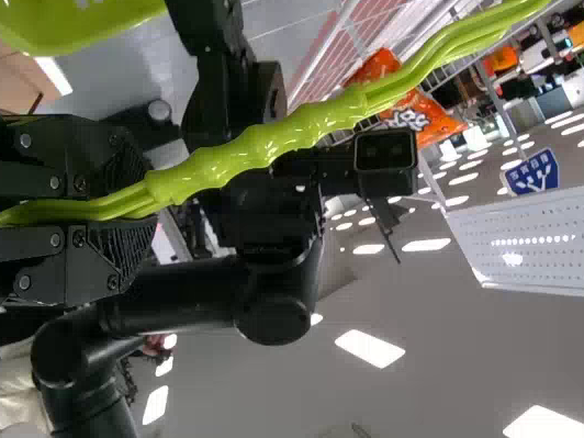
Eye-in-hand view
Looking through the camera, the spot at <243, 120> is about 0.257 m away.
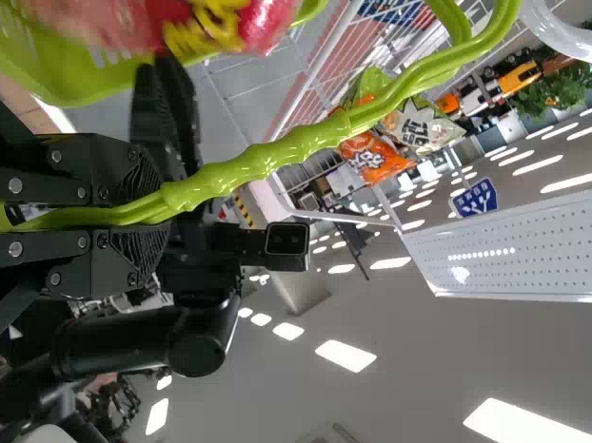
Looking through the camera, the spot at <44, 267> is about 0.129 m away.
